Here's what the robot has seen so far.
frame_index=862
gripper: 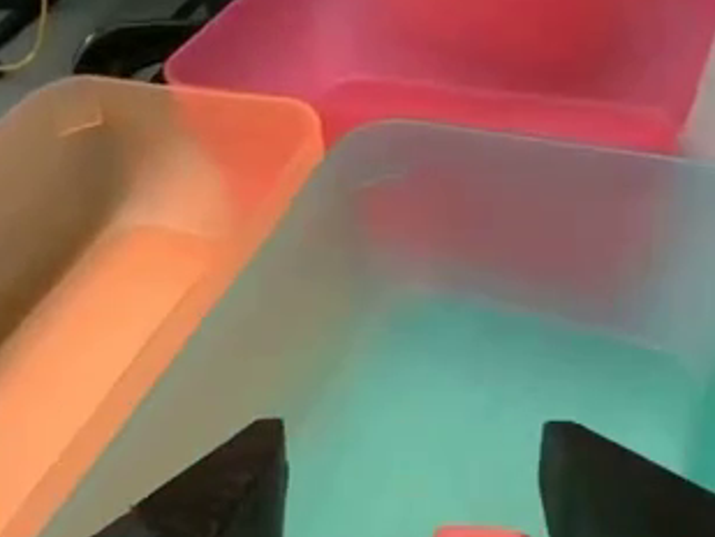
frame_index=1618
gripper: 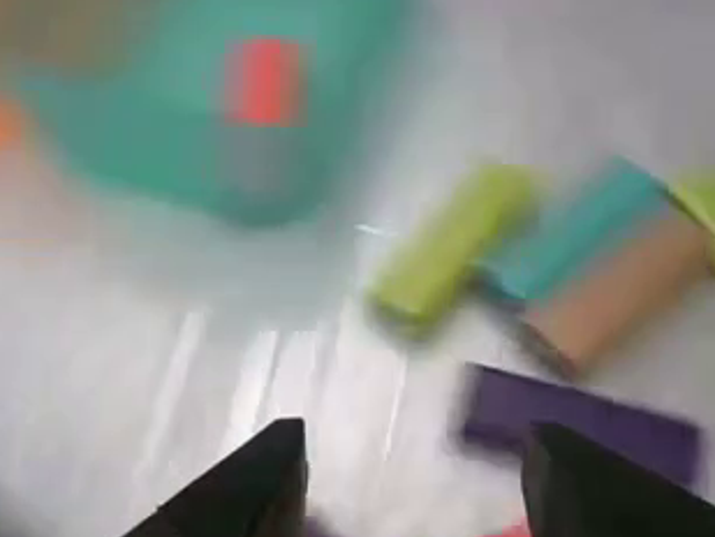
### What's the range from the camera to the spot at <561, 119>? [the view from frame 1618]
~0.32 meters

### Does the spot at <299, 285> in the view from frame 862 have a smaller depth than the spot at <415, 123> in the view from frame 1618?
Yes

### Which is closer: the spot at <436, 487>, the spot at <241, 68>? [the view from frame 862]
The spot at <436, 487>

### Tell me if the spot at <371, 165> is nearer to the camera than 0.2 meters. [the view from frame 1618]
No

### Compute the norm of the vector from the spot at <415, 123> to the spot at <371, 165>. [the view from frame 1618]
~0.03 meters

